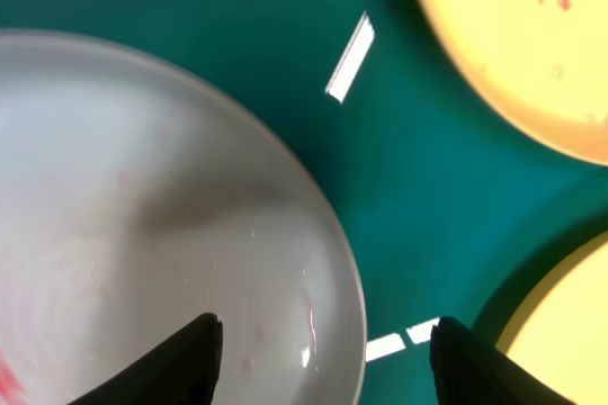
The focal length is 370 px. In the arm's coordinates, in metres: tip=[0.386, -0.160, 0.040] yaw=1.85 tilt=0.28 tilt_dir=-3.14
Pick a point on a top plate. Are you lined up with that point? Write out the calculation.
Top plate: pixel (572, 63)
Where the gripper would land: (317, 273)
Offset right in the image ≈ 0.084 m
Offset up in the image ≈ 0.075 m
Image right, in the arm's axes = (cos(yaw), sin(yaw)) = (cos(1.85), sin(1.85)) = (-0.276, 0.961)
Image up, in the arm's axes = (-sin(yaw), cos(yaw)) = (-0.961, -0.276)
Move = offset right × image right + offset up × image up = 0.084 × (-0.276, 0.961) + 0.075 × (-0.961, -0.276) = (-0.095, 0.060) m
Target = tip + move = (0.386, -0.160) + (-0.095, 0.060) = (0.291, -0.100) m
Distance to move = √((-0.095)² + 0.060²) = 0.112 m
Lined up (within 0.02 m)? 0.112 ≥ 0.02, so no
